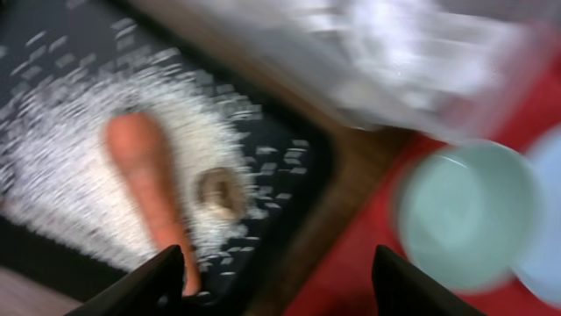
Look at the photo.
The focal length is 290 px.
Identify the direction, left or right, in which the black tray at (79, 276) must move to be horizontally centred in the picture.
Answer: right
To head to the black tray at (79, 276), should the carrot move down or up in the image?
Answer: down
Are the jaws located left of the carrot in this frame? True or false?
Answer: false
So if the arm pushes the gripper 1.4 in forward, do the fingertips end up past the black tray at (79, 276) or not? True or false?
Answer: false
